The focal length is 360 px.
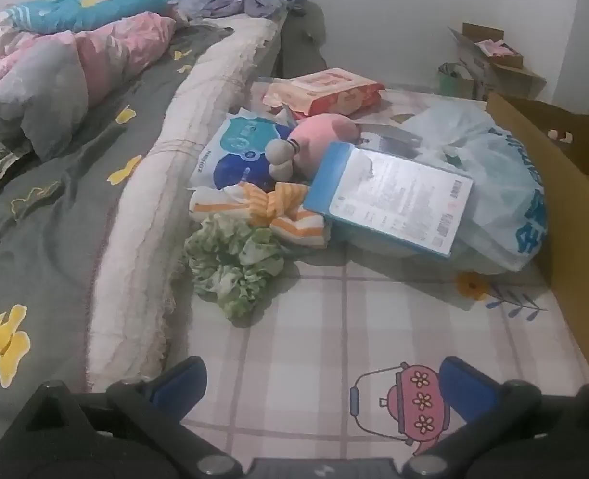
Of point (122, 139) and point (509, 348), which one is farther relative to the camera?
point (122, 139)

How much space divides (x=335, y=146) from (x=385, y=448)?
0.26 m

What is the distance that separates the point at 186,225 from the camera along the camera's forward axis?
0.34 metres

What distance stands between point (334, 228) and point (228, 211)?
9.8 cm

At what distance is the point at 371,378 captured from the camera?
0.24 m

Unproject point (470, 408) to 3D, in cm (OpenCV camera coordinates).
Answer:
(5.8, 5.6, 10.0)

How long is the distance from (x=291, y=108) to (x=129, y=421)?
1.795 ft

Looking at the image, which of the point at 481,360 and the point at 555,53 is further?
the point at 555,53

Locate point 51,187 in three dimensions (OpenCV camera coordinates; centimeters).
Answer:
(-32.6, -7.8, 39.7)

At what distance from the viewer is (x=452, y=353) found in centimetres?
25.0

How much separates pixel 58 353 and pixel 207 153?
0.27 metres

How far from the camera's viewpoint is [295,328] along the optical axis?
0.28 m

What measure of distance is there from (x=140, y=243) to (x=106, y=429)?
229 millimetres

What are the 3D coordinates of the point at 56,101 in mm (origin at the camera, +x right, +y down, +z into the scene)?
(-406, -243, 478)

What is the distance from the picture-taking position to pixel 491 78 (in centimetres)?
147.4

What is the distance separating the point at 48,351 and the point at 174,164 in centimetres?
23.5

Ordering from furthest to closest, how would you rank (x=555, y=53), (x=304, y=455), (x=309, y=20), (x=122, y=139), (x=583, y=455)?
(x=309, y=20), (x=555, y=53), (x=122, y=139), (x=304, y=455), (x=583, y=455)

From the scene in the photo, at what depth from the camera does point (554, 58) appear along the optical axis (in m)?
1.21

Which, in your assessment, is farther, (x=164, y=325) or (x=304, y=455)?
(x=164, y=325)

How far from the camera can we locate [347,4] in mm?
1642

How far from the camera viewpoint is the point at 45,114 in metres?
0.47

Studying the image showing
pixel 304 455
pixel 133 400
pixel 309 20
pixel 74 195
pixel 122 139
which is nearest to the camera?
pixel 133 400

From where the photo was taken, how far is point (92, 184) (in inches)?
15.02
